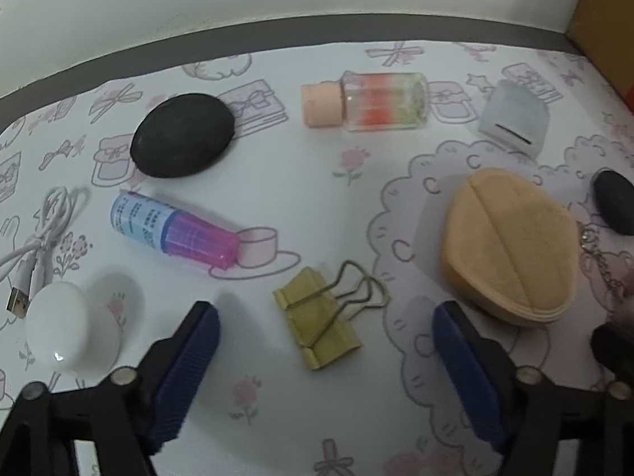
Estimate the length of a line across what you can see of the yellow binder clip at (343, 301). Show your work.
Actual size ≈ 3.7 cm
Opposite edges: (290, 328), (381, 283)
Size in the image = √((381 - 290)² + (328 - 283)²) = 102 px
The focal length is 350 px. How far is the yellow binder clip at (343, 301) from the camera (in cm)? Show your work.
Depth = focal length · actual size / size in the image = 350 · 3.7 / 102 = 12.7 cm
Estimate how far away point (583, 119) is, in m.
0.18
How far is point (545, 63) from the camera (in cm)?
21.3
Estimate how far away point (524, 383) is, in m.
0.07
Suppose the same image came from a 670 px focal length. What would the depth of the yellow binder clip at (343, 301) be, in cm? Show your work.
Depth = focal length · actual size / size in the image = 670 · 3.7 / 102 = 24.3 cm
